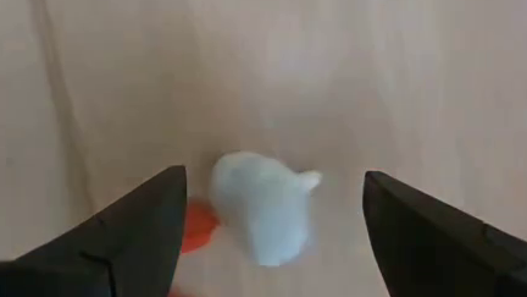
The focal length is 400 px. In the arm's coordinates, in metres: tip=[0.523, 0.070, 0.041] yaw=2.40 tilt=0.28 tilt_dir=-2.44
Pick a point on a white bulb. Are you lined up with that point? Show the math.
White bulb: pixel (265, 207)
Spot straight below the gripper: (272, 166)
Gap right in the image ~ -0.003 m
Gap up in the image ~ -0.013 m
Image right, in the arm's axes = (cos(yaw), sin(yaw)) = (cos(2.40), sin(2.40)) = (-0.737, 0.675)
Image up, in the arm's axes = (-sin(yaw), cos(yaw)) = (-0.675, -0.737)
Move = gap right * image right + gap up * image up = -0.003 * (-0.737, 0.675) + (-0.013) * (-0.675, -0.737) = (0.011, 0.008) m
New position = tip + move = (0.523, 0.070) + (0.011, 0.008) = (0.534, 0.078) m
Distance to move = sqrt(0.011**2 + 0.008**2) = 0.014 m
Lined up (within 0.02 m)? 0.014 < 0.02, so yes
